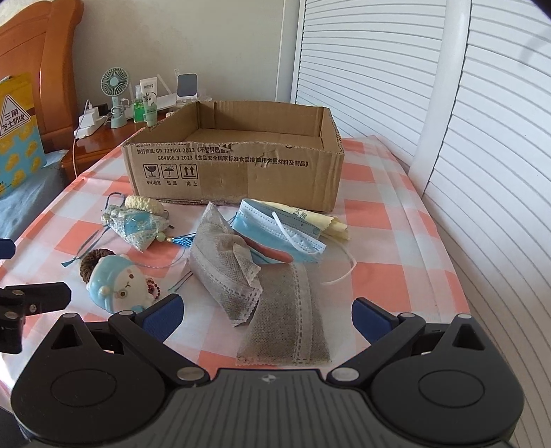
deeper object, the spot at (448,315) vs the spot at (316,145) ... the spot at (316,145)
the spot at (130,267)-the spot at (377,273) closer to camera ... the spot at (130,267)
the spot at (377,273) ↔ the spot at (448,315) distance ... 84 millimeters
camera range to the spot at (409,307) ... 203 millimeters
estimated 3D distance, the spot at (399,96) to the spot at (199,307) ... 535 millimeters
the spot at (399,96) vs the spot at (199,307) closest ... the spot at (199,307)
